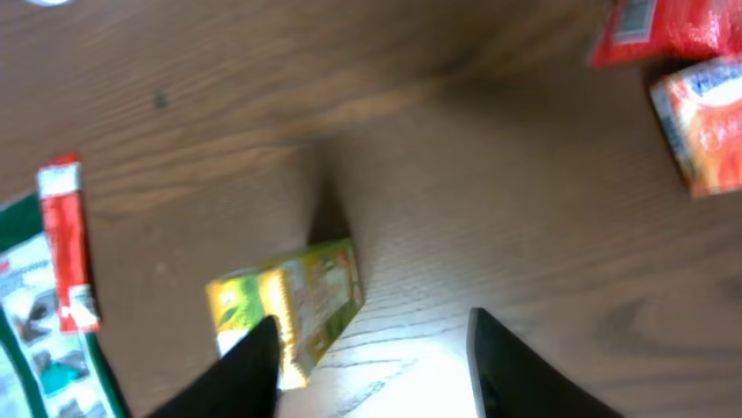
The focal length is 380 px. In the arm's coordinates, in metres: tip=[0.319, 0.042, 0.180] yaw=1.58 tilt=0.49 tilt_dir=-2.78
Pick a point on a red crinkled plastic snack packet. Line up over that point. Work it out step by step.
Red crinkled plastic snack packet: at (689, 29)
Spot straight below the gripper: (413, 261)
Error right in the image ≈ 0.161 m
Error up in the image ≈ 0.144 m
Image right, in the arm's axes = (cos(yaw), sin(yaw)) = (cos(1.58), sin(1.58)) = (-0.009, 1.000)
Image up, in the arm's axes = (-sin(yaw), cos(yaw)) = (-1.000, -0.009)
Move = error right * image right + error up * image up = 0.161 * (-0.009, 1.000) + 0.144 * (-1.000, -0.009) = (-0.145, 0.160) m
Target = tip + move = (0.319, 0.042) + (-0.145, 0.160) = (0.174, 0.202) m
Distance to move = sqrt((-0.145)^2 + 0.160^2) = 0.216 m
Lined up before the move (within 0.02 m)? 0.216 >= 0.02, so no
